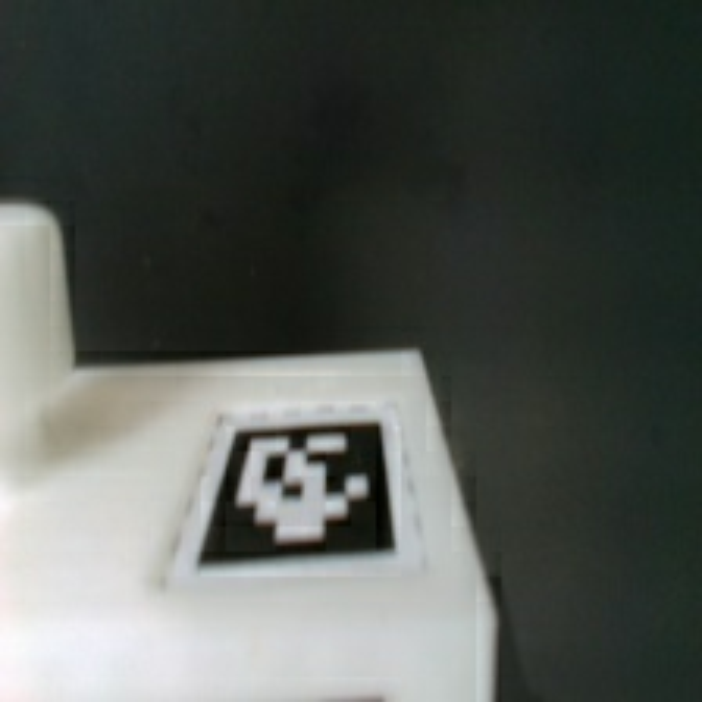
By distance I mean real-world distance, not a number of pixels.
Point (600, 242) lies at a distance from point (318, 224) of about 71 millimetres.
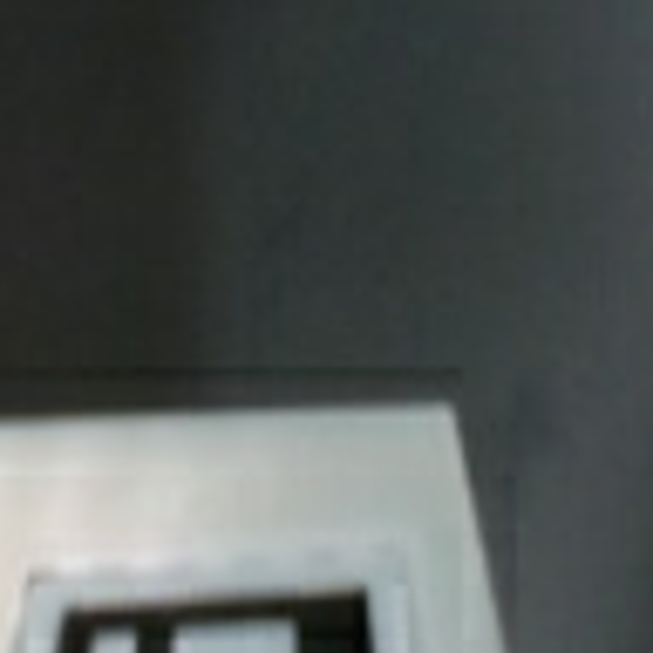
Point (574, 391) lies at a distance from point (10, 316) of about 65 millimetres.
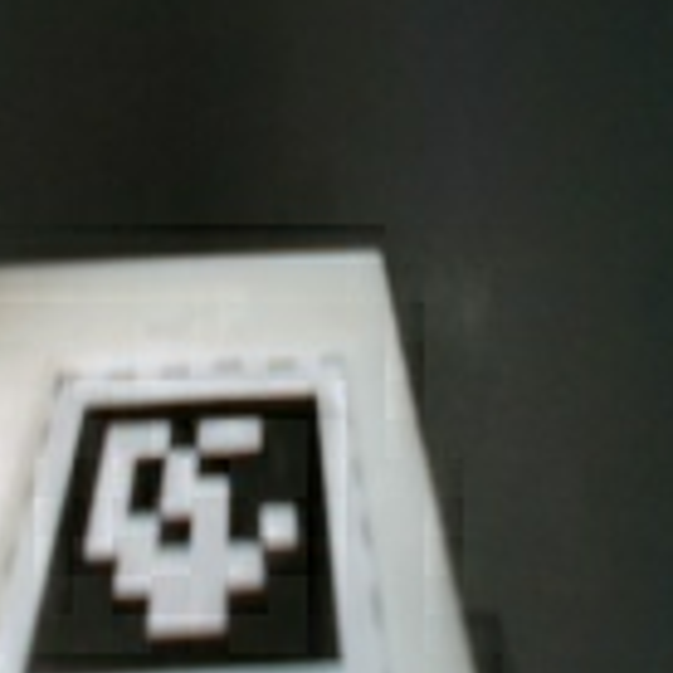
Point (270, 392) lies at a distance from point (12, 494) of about 30 millimetres.
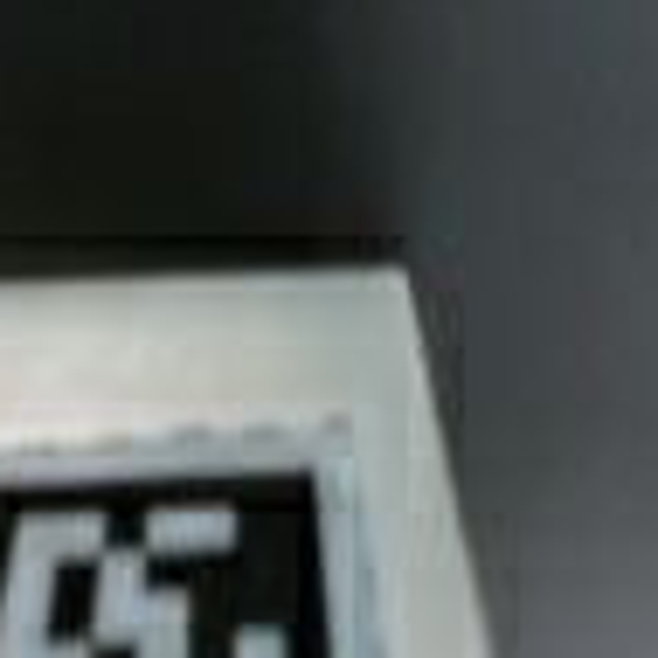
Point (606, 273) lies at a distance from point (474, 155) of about 15 millimetres.
